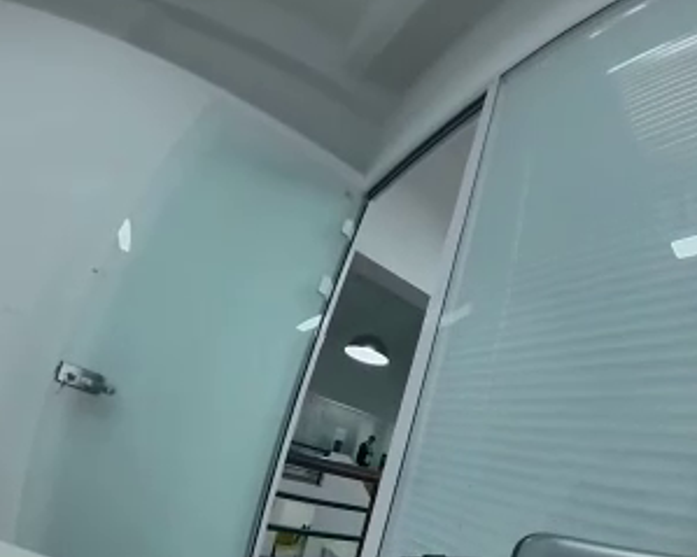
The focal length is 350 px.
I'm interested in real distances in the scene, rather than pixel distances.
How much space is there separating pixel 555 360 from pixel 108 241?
1.50 m

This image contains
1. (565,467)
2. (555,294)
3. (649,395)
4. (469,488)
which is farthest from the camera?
(555,294)

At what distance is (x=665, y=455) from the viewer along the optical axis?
0.807 ft

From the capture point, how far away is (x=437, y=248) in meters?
2.24

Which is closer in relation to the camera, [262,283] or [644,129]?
[644,129]

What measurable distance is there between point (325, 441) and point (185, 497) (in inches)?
213.66

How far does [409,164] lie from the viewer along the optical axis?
1.59 meters

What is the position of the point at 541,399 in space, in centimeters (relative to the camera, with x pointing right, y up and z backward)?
(27.3, -16.3, -42.6)

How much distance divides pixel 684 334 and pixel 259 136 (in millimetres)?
1776

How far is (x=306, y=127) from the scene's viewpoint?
2.01 m

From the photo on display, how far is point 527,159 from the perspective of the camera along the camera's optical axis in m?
0.75

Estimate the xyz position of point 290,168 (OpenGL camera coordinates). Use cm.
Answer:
(-27.8, 52.1, -172.1)

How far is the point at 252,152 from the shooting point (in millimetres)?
1660

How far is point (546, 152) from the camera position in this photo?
0.70m

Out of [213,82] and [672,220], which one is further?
[213,82]

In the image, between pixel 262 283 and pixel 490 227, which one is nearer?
pixel 490 227

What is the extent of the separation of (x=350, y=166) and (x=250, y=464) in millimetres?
1510

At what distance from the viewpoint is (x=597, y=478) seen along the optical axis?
0.973 ft

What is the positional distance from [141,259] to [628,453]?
1.54 m

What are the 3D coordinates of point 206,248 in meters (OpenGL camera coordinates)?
(-0.572, 0.135, -1.441)

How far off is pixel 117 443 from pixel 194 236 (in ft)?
2.73

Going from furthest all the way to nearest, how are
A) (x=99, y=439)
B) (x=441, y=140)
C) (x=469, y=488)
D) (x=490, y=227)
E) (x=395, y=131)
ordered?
(x=395, y=131) → (x=441, y=140) → (x=99, y=439) → (x=490, y=227) → (x=469, y=488)

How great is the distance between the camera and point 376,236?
2.05 meters
